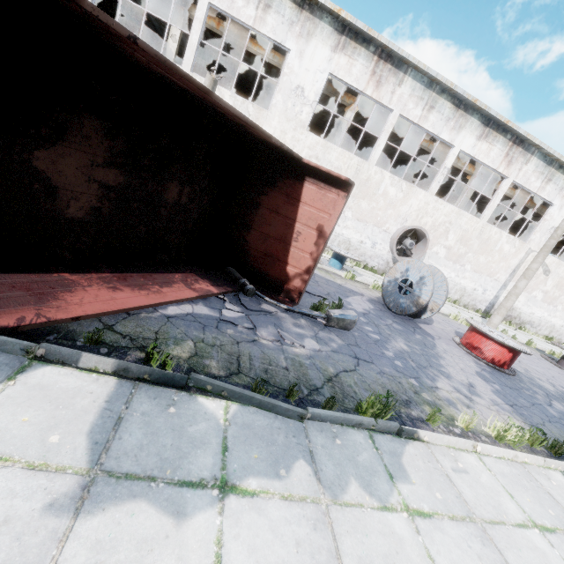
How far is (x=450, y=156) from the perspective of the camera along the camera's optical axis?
604 inches

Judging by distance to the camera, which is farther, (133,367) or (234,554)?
(133,367)

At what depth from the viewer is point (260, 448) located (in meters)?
2.92

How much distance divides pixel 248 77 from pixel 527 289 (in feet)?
91.8

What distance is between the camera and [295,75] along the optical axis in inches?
511

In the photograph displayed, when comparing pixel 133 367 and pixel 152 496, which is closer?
pixel 152 496

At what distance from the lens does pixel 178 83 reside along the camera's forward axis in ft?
11.3

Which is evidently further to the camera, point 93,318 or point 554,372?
point 554,372

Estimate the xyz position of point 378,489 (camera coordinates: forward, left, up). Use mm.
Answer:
(3047, -1043, -2242)

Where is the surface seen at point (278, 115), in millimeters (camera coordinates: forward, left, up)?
(13484, 190, 7943)

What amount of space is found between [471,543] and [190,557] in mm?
2861

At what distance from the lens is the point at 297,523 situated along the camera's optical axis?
7.87 feet

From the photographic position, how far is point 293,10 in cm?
1211

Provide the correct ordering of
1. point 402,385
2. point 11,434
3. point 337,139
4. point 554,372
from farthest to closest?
point 337,139, point 554,372, point 402,385, point 11,434

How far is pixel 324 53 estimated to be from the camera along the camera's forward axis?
12.8 metres

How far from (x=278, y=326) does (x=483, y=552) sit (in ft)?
13.0

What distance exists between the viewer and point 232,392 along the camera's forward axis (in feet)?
11.0

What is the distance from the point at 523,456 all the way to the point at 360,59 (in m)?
15.7

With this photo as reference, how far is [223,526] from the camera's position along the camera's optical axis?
217 cm

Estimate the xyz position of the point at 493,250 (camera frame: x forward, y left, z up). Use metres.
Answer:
(17.94, -13.48, 1.99)

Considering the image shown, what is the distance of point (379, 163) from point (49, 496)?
36756mm

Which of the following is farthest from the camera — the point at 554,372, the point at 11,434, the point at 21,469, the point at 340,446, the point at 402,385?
the point at 554,372

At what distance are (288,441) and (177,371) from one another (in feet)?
5.06
